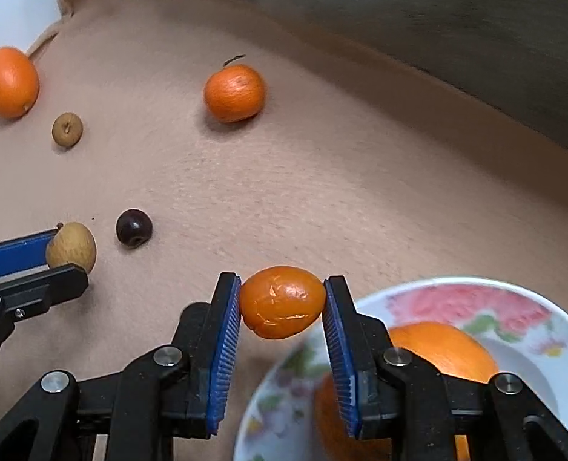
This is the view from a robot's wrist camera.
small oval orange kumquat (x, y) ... (281, 302)
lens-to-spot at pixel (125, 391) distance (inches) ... 3
